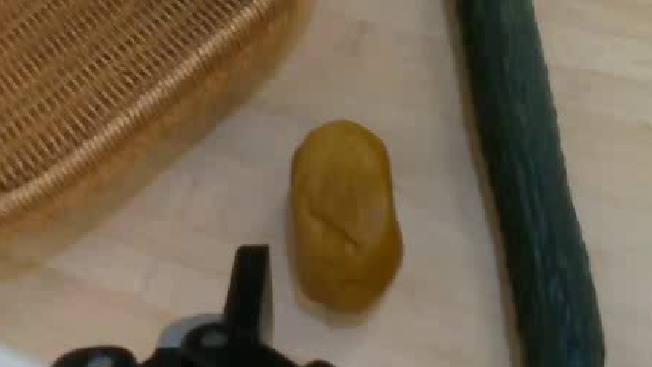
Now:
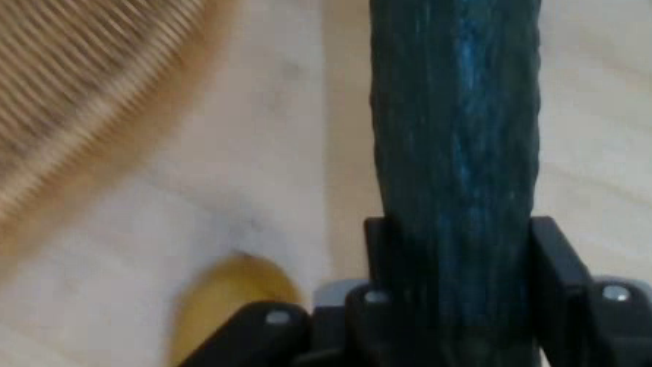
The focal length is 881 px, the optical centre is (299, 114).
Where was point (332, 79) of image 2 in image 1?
[390, 30]
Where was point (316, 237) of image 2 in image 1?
[386, 132]
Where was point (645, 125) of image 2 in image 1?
[625, 36]
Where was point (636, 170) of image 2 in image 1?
[622, 65]
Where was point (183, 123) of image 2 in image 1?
[279, 68]
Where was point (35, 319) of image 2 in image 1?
[170, 209]
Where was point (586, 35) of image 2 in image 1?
out of view
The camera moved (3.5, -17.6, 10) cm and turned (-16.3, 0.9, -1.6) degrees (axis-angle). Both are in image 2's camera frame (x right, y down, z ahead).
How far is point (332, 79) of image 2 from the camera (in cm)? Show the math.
In image 1: (390, 30)
Lens distortion: small
Without the rotation = (390, 30) rotated by (16.3, -0.9, 1.6) degrees = (388, -234)
Parallax in y = -234 - 79 = -313 px
Pixels from centre = -234 - 114 = -348 px
Depth = (focal length * move down - pixels from centre * move ahead) / parallax = (881 * (-17.6) - (-348) * 10) / (-313) = (-15505.6 - (-3480)) / (-313) = -12025.6 / (-313) = 38.4 cm
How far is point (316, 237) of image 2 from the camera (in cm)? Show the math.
In image 1: (386, 132)
Lens distortion: small
Without the rotation = (386, 132) rotated by (16.3, -0.9, 1.6) degrees = (378, -122)
Parallax in y = -122 - 237 = -359 px
Pixels from centre = -122 - 114 = -236 px
Depth = (focal length * move down - pixels from centre * move ahead) / parallax = (881 * (-17.6) - (-236) * 10) / (-359) = (-15505.6 - (-2360)) / (-359) = -13145.6 / (-359) = 36.6 cm
